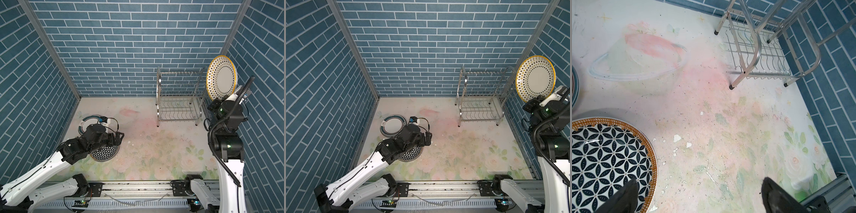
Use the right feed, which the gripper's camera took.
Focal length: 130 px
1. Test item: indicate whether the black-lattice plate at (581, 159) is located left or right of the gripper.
Looks like left.
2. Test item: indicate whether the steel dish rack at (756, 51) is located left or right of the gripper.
Looks like right.
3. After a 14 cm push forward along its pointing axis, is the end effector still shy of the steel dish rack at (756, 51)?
Yes
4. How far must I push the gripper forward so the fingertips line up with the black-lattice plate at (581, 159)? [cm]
10.3 cm in the pointing direction.
